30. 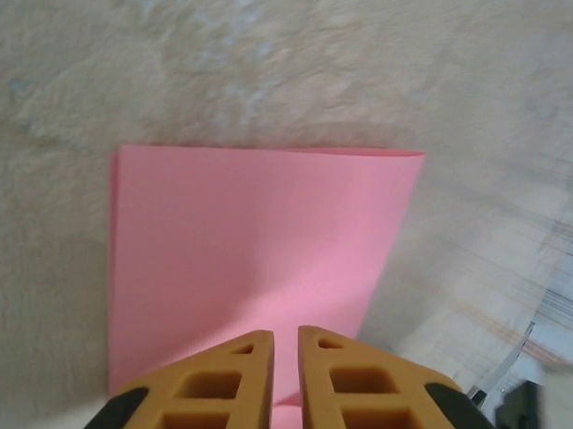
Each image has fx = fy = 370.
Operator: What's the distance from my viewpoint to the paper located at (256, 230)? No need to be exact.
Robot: 4 in
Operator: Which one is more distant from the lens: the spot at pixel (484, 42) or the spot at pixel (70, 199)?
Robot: the spot at pixel (484, 42)
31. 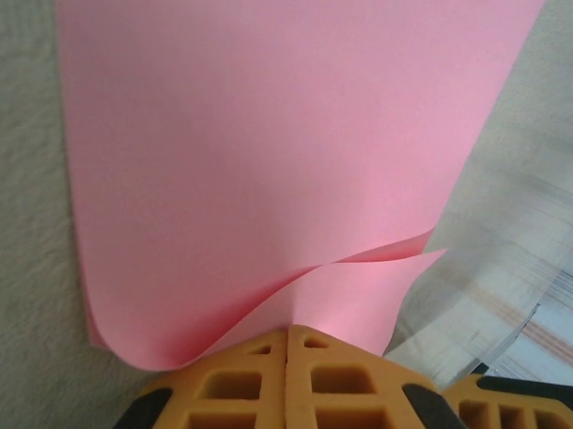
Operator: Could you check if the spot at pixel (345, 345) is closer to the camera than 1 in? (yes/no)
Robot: no
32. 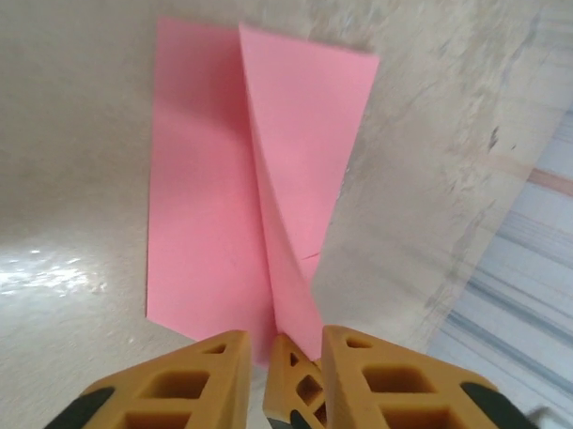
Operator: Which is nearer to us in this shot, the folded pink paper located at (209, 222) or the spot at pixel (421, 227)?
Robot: the folded pink paper located at (209, 222)
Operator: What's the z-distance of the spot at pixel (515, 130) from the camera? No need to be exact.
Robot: 16 in
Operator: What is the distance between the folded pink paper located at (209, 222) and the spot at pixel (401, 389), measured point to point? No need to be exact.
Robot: 3 in
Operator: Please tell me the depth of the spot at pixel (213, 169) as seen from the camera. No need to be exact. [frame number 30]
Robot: 3 in
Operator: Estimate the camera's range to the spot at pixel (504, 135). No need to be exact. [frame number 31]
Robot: 5 in
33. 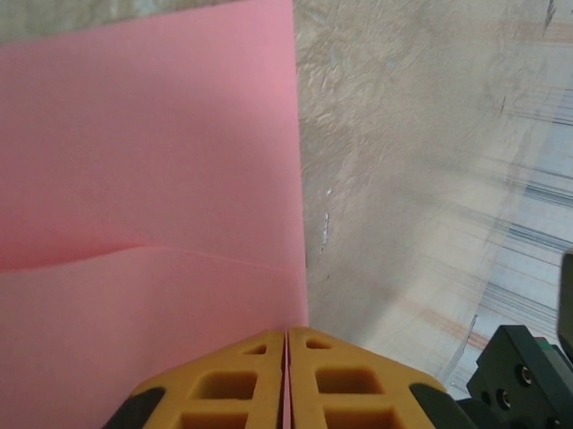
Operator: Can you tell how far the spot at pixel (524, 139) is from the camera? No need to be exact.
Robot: 14 in
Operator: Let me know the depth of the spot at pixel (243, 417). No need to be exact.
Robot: 2 in
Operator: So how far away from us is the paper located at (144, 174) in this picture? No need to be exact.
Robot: 2 in
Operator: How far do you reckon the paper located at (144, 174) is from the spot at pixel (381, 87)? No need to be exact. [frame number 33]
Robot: 3 in
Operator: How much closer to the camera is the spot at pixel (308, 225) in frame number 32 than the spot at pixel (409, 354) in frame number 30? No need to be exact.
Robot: 2 in
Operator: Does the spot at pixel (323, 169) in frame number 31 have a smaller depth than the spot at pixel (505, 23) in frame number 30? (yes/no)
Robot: yes
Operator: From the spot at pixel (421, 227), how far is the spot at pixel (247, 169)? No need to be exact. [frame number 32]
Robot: 9 in
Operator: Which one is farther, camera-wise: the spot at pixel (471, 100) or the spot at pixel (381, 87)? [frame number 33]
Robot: the spot at pixel (471, 100)
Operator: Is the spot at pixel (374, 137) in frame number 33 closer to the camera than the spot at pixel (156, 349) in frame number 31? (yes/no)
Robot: no
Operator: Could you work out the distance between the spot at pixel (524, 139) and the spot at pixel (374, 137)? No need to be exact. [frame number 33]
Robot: 13 in
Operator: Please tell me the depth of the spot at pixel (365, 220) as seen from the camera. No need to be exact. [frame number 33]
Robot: 5 in
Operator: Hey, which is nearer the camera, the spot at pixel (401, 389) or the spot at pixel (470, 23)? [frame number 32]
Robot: the spot at pixel (401, 389)
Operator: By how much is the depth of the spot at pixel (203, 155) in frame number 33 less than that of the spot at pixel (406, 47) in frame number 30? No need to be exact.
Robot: 2 in
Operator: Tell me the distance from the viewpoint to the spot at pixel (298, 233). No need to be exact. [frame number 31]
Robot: 3 in
